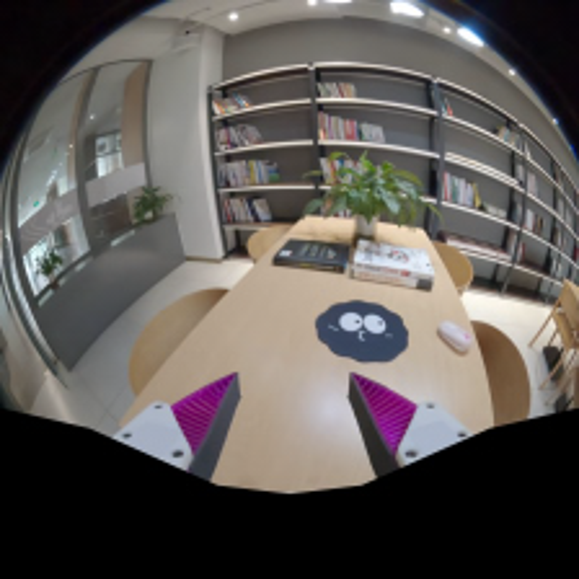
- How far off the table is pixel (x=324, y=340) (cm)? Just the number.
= 0.0
